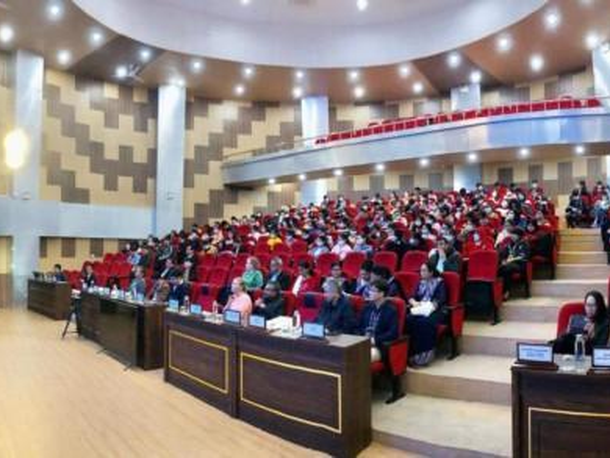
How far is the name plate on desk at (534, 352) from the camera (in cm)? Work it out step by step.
Edge pixels: (515, 351), (553, 353)
True size ≈ 17.3 cm
Size in pixels = √((553 − 515)² + (353 − 351)²) = 38 px
Focal length ≈ 600 px
Depth = focal length × true size / size in pixels = 600 × 17.3 / 38 = 273.2 cm
